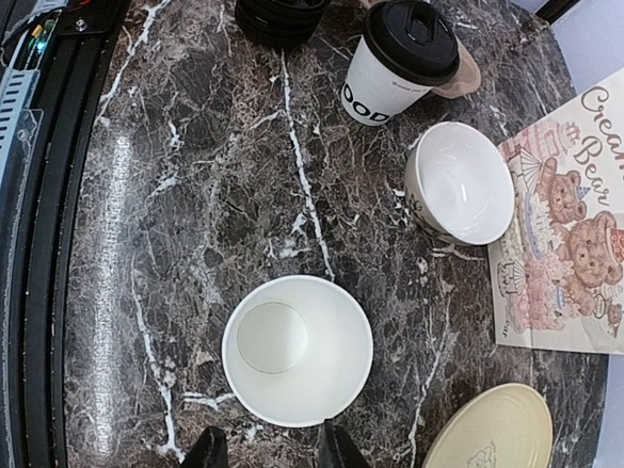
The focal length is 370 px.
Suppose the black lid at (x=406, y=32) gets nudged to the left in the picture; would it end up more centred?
Yes.

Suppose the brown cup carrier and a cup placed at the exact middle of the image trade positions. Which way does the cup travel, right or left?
Right.

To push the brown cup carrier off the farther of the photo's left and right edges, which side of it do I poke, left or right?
Right.

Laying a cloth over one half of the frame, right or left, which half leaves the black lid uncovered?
Left.

